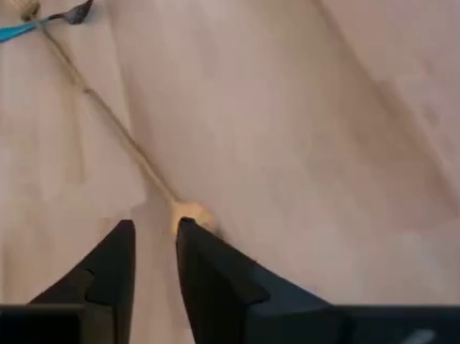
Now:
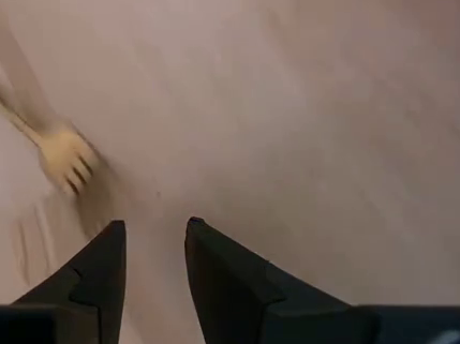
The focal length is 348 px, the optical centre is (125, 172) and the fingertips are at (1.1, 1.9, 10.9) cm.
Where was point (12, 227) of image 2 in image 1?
[100, 223]
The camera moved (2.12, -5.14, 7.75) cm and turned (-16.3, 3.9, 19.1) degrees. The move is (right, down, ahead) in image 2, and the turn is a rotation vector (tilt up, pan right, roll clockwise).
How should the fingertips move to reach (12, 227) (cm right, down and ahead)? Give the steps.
Same point in image 1: (100, 223)
Lens distortion: small
Without the rotation = (100, 223) rotated by (16.3, -3.9, -19.1) degrees = (78, 135)
Parallax in y = 135 − 227 = -92 px
Pixels from centre = 135 − 172 = -37 px
Depth = (focal length × move down − pixels from centre × move ahead) ÷ parallax = (348 × (-5.14) − (-37) × 7.75) ÷ (-92) = (-1788.72 − (-286.75)) ÷ (-92) = -1501.97 ÷ (-92) = 16.3 cm
Right of the camera = (x − centre x) × depth ÷ focal length = (12 − 125) × 16.3 ÷ 348 = -5.3 cm
Down from the camera = (y − centre y) × depth ÷ focal length = (227 − 172) × 16.3 ÷ 348 = 2.6 cm
Offset = (right, down, depth) − fingertips = (-5.3, 2.6, 16.3) − (1.1, 1.9, 10.9) = (-6.4, 0.7, 5.4) cm
Is that point where the fingertips would close? no
